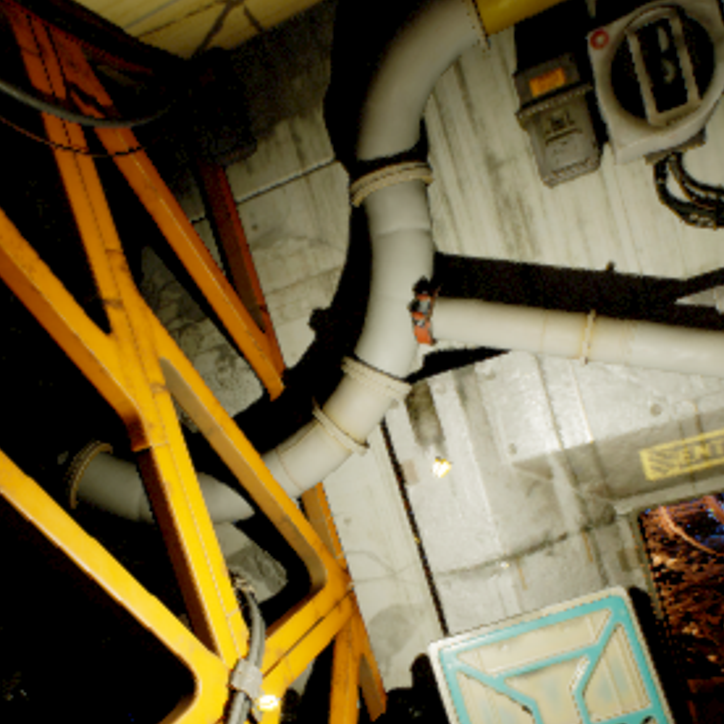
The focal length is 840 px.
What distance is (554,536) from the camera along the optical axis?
683 cm

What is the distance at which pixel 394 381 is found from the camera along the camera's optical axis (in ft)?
21.6

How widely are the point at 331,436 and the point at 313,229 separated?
6.19ft

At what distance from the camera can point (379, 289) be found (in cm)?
661

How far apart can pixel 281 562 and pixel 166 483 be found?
2.83 meters

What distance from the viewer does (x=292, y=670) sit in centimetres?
582

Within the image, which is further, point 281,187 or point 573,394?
point 281,187

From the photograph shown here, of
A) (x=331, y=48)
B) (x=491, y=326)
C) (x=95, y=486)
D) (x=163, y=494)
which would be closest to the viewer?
(x=163, y=494)

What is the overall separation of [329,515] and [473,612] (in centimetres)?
156

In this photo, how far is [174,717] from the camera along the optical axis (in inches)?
175

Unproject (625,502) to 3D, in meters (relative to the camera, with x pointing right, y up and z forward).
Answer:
(2.18, -1.21, 7.03)

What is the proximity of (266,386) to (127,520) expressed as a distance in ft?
5.75

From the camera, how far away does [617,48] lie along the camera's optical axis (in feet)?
20.2

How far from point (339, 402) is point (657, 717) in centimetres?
340

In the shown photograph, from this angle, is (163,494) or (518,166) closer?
(163,494)

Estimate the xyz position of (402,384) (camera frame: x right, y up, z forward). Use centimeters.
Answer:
(30, -21, 662)

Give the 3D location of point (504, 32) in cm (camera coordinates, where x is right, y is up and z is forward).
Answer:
(106, 242, 697)

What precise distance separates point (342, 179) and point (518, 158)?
4.70 feet

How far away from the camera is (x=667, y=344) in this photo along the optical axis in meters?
6.10

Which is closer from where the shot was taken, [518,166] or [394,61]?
[394,61]

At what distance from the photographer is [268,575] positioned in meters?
7.70

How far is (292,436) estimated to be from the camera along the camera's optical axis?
677 centimetres

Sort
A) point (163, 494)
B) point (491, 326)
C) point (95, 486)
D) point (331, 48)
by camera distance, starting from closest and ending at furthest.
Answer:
1. point (163, 494)
2. point (491, 326)
3. point (95, 486)
4. point (331, 48)
